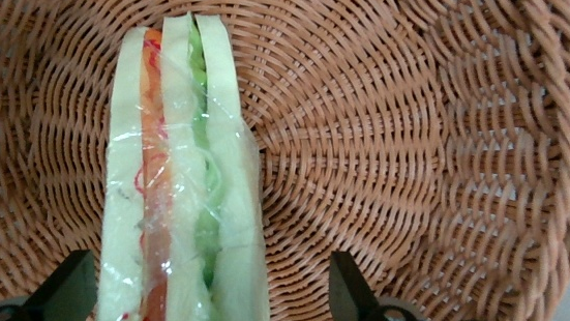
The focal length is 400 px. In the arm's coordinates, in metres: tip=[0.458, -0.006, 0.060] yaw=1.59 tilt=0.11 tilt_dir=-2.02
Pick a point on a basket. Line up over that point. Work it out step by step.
Basket: at (408, 82)
Going straight down, the gripper lands at: (215, 257)
Gap right in the picture ≈ 0.087 m
Gap up in the picture ≈ 0.069 m
Picture right, in the arm's axes = (cos(yaw), sin(yaw)) = (cos(1.59), sin(1.59)) = (-0.019, 1.000)
Picture up, in the arm's axes = (-sin(yaw), cos(yaw)) = (-1.000, -0.019)
Move = gap right × picture right + gap up × picture up = 0.087 × (-0.019, 1.000) + 0.069 × (-1.000, -0.019) = (-0.071, 0.086) m
Goal = tip + move = (0.458, -0.006) + (-0.071, 0.086) = (0.387, 0.080) m
Length of the move = √((-0.071)² + 0.086²) = 0.112 m
Lined up before moving (within 0.02 m)? 0.112 ≥ 0.02, so no
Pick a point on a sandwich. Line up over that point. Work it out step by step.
Sandwich: at (182, 217)
Going straight down, the gripper lands at: (215, 257)
Gap right in the picture ≈ -0.003 m
Gap up in the picture ≈ 0.028 m
Picture right, in the arm's axes = (cos(yaw), sin(yaw)) = (cos(1.59), sin(1.59)) = (-0.019, 1.000)
Picture up, in the arm's axes = (-sin(yaw), cos(yaw)) = (-1.000, -0.019)
Move = gap right × picture right + gap up × picture up = -0.003 × (-0.019, 1.000) + 0.028 × (-1.000, -0.019) = (-0.028, -0.004) m
Goal = tip + move = (0.458, -0.006) + (-0.028, -0.004) = (0.430, -0.010) m
Length of the move = √((-0.028)² + (-0.004)²) = 0.028 m
Lined up before moving (within 0.02 m)? 0.028 ≥ 0.02, so no
